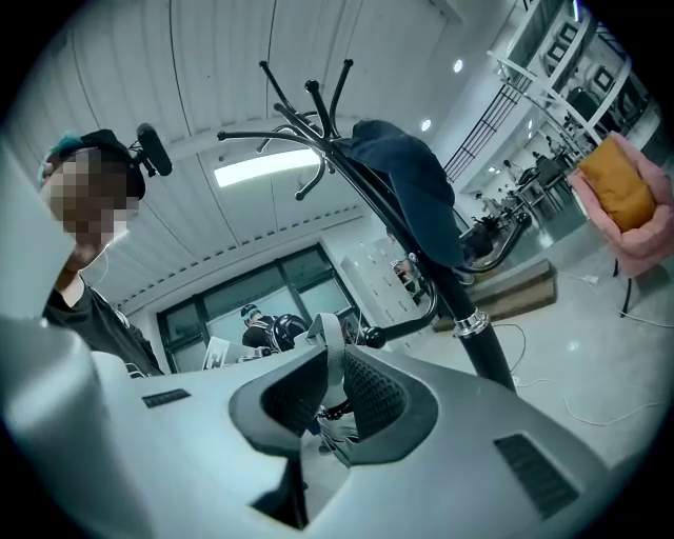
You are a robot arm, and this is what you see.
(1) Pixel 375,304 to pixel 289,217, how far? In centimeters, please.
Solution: 200.2 cm
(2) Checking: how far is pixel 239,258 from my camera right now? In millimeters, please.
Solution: 2462 mm
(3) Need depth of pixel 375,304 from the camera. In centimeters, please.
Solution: 233.6 cm
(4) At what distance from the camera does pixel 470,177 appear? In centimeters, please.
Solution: 460.1 cm
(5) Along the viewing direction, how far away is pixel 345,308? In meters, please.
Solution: 2.927 m
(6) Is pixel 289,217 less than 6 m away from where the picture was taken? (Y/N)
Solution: Y
